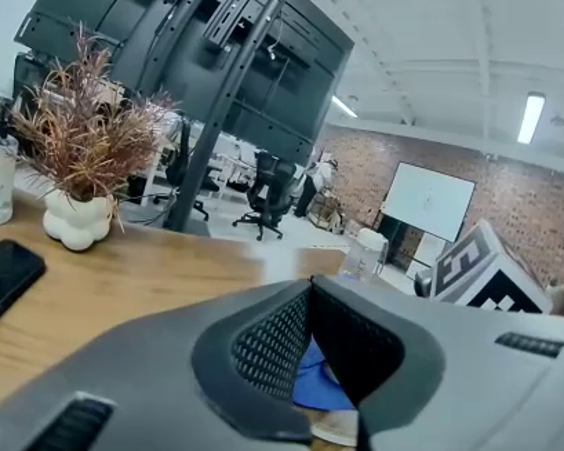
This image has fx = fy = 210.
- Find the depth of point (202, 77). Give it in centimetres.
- Approximately 51.0 cm.
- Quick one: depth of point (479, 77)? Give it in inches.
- Approximately 54.0 in.
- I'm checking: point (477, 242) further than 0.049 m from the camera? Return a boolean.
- true
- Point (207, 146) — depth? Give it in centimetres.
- The camera is 54.1 cm from point (207, 146).
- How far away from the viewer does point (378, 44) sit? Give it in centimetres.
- Estimated at 178.5 cm.
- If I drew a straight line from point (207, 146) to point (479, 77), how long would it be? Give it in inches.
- It's about 117.7 in.
